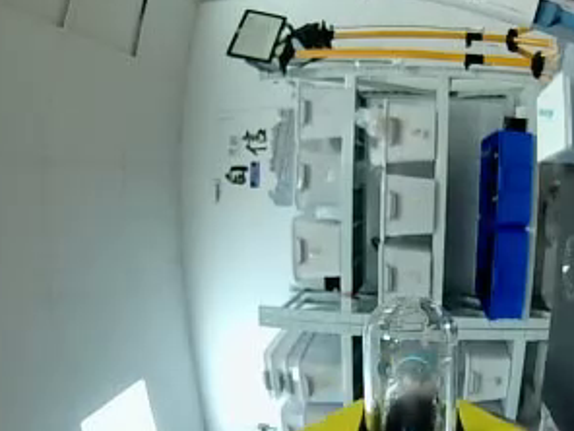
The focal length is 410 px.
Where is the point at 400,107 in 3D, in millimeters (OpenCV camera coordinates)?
(472, -476, 1694)

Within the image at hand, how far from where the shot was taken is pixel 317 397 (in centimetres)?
197.7

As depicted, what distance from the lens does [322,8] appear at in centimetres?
237.6

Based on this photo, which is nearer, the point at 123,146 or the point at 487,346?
the point at 487,346

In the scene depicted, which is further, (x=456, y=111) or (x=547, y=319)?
(x=456, y=111)

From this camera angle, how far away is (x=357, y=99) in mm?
1886

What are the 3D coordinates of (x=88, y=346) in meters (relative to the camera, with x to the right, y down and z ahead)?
(-1.107, 0.632, 1.926)

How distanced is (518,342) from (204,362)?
2.142 m

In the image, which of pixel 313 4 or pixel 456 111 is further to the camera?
pixel 313 4

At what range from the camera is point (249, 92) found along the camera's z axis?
257.5 centimetres

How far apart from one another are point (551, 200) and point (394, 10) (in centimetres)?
145.6

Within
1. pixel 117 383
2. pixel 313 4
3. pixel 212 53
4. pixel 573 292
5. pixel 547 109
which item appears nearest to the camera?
pixel 573 292

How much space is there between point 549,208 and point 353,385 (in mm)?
1390

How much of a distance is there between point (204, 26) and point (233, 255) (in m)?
1.609

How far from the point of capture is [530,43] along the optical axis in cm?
156.6

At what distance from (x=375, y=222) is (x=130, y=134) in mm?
1517

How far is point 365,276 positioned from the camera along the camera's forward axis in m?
2.257

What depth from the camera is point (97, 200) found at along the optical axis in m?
2.059

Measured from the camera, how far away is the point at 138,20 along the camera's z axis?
2.171 metres

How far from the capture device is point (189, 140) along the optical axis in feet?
9.016

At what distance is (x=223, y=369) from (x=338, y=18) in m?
2.449

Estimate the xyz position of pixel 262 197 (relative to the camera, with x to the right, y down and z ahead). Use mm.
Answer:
(-154, -115, 2570)

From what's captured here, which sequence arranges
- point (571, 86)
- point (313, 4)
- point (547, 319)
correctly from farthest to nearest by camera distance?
point (313, 4) > point (547, 319) > point (571, 86)
